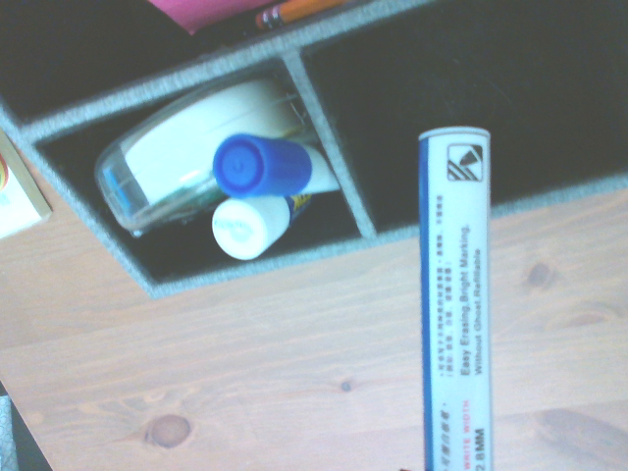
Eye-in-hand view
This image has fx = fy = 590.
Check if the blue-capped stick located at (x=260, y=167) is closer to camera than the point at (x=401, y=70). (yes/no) Yes
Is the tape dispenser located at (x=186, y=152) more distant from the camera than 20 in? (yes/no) No
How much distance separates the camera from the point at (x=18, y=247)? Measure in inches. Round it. 13 in
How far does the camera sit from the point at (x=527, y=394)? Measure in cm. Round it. 30 cm
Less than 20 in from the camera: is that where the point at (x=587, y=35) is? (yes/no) Yes
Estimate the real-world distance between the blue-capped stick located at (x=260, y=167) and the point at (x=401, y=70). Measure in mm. 127 mm
